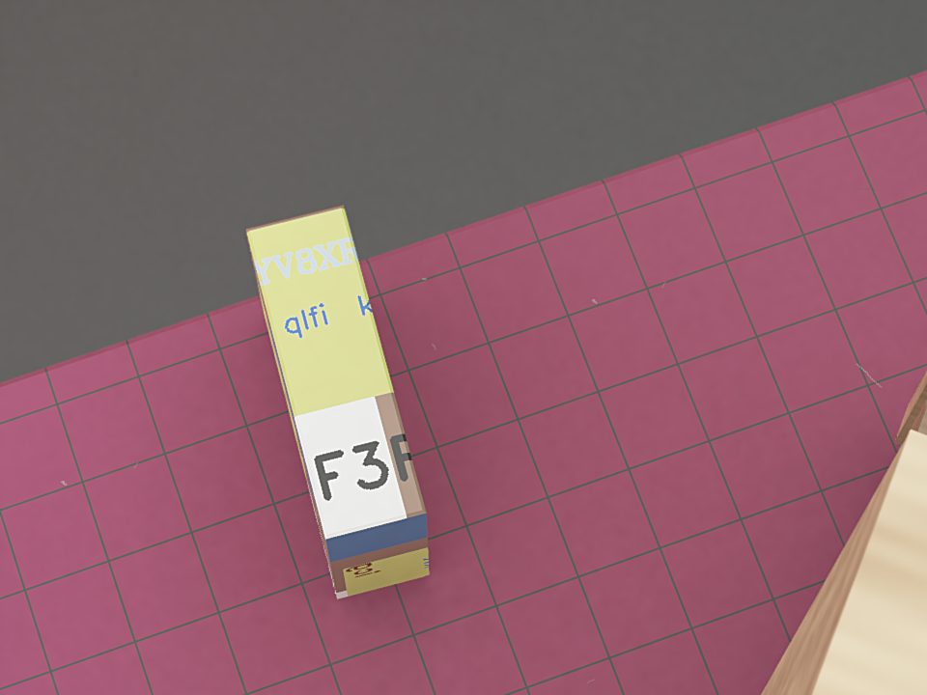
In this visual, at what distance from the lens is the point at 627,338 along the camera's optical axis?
772 millimetres

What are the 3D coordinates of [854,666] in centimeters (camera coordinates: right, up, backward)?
(4.3, -3.5, -29.3)

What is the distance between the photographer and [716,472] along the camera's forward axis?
76.0cm

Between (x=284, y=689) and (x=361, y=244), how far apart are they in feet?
3.458

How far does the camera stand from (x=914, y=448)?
0.301 m

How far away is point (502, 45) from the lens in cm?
182.7

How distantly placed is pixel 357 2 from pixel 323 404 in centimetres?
117.2

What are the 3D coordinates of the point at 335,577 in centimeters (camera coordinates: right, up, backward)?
(-3.5, -6.2, -72.3)

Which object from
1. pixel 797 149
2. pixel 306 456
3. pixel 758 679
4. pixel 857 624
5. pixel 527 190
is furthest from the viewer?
pixel 527 190

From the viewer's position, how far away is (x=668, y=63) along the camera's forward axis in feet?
5.981

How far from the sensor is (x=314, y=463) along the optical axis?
0.688m

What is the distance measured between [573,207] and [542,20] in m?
1.064

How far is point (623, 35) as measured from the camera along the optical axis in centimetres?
182.9

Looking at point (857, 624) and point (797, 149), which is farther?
point (797, 149)

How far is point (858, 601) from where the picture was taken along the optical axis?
0.295 m

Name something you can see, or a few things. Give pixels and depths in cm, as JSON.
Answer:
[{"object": "box", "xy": [341, 402], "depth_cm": 69.3}]

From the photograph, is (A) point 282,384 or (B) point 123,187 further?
(B) point 123,187
